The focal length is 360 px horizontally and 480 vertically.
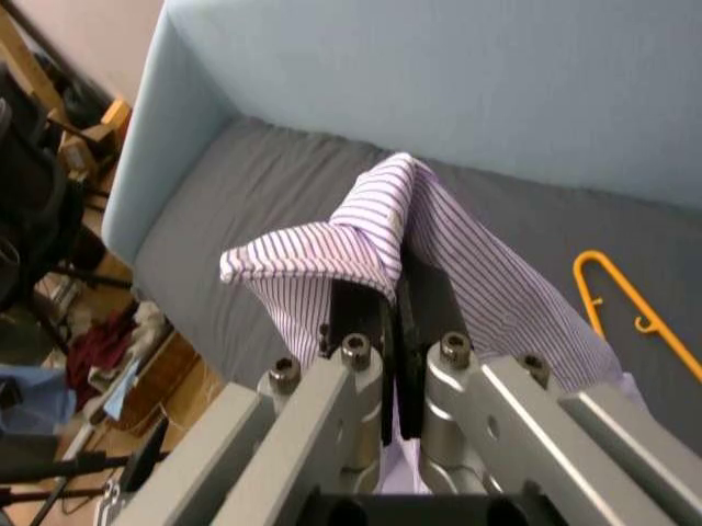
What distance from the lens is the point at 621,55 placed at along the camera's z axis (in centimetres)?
52.0

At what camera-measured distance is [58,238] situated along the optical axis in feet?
5.763

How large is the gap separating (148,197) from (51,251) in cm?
84.6

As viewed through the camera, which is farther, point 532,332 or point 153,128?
point 153,128

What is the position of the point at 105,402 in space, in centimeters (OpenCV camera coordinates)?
(-94.2, 40.4, 139.2)

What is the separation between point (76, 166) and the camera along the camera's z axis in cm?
270.7

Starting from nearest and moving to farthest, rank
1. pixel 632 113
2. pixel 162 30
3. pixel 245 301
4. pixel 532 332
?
pixel 532 332 → pixel 632 113 → pixel 245 301 → pixel 162 30

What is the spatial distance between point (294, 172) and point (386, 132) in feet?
0.922

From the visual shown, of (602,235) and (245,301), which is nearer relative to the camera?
(602,235)

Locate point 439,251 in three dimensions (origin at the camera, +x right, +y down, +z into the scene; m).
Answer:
(0.033, -0.004, 0.127)

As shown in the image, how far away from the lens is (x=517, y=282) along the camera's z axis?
0.444ft

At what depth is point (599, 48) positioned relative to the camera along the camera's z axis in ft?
1.743

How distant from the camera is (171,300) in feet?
3.447

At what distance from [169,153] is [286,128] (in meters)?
0.460

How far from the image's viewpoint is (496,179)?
777 millimetres

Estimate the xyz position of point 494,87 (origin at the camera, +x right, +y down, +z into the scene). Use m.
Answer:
(0.278, -0.251, 0.672)

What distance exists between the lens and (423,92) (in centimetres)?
78.3

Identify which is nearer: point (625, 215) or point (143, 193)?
point (625, 215)

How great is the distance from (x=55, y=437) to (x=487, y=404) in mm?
2027

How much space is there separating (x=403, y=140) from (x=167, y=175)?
0.902 m

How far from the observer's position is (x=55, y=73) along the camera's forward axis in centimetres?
312.6

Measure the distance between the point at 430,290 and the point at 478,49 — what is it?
0.654 meters

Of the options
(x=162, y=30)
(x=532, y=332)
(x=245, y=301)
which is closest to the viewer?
(x=532, y=332)
